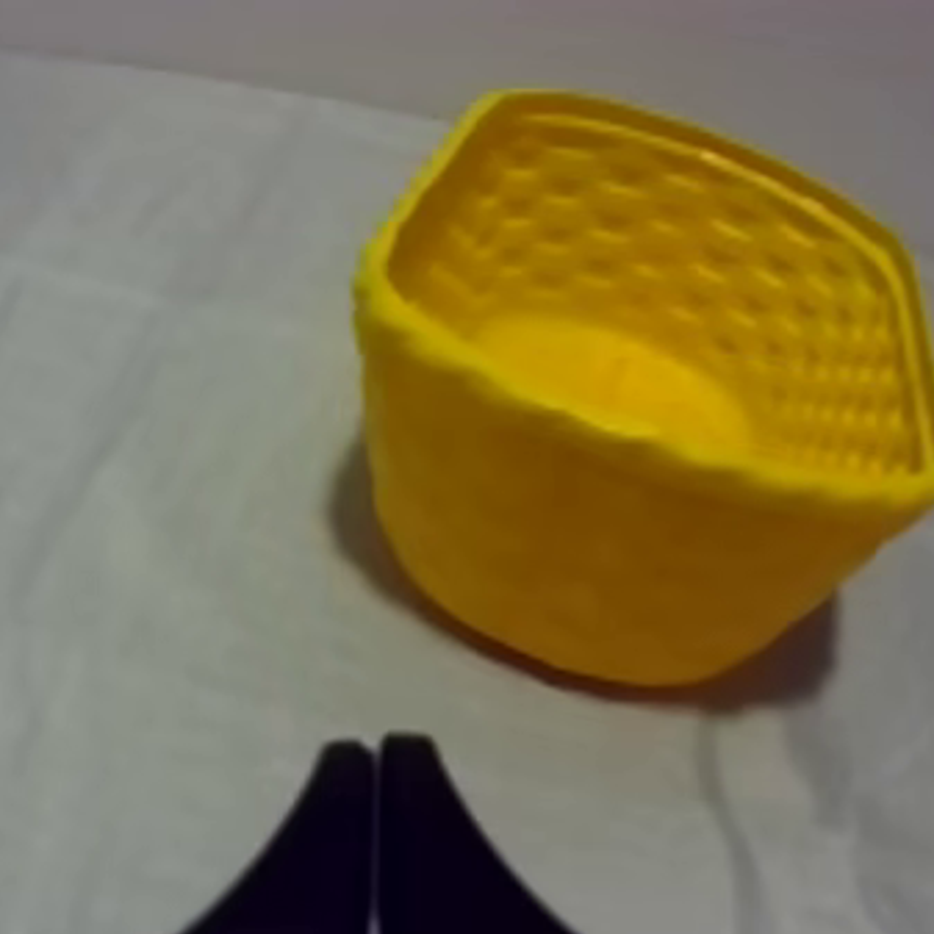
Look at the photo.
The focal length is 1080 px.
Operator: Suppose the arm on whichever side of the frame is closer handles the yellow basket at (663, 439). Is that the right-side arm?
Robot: Yes.
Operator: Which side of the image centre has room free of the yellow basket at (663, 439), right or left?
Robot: Left.
